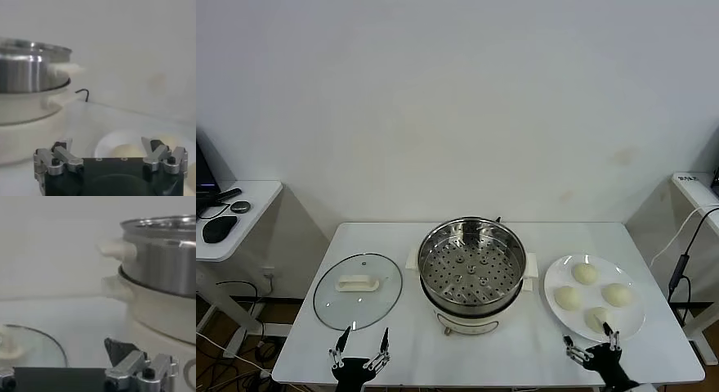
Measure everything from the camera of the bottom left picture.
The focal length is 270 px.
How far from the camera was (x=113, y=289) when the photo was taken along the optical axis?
16.15 inches

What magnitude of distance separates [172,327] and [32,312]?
36.3 centimetres

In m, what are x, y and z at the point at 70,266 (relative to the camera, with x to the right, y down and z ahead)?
(-0.073, -0.071, 0.692)

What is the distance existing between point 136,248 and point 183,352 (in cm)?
14.0

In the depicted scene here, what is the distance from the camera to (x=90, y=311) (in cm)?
64.0

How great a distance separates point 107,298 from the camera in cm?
70.8

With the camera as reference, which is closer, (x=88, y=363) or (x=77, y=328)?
(x=88, y=363)

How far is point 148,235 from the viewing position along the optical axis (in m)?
0.35

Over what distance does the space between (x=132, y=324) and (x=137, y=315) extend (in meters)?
0.02

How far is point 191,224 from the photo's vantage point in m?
0.54

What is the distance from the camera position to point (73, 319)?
1.955 ft

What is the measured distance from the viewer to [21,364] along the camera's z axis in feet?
1.41

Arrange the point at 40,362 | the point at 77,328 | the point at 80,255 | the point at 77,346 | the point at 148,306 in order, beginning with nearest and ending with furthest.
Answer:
the point at 148,306 → the point at 40,362 → the point at 77,346 → the point at 77,328 → the point at 80,255

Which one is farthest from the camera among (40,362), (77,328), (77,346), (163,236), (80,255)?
(80,255)

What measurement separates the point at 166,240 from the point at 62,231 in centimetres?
38.0

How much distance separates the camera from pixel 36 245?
657mm

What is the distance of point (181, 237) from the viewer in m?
0.32

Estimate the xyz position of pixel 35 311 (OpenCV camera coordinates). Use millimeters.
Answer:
(-150, 43, 629)

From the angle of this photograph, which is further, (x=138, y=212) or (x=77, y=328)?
(x=138, y=212)

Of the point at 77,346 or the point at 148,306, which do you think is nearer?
the point at 148,306

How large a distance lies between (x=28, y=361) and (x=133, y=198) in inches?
18.02

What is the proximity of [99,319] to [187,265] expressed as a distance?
306 millimetres

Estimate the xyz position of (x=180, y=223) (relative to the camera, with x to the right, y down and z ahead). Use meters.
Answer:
(0.149, -0.131, 0.534)
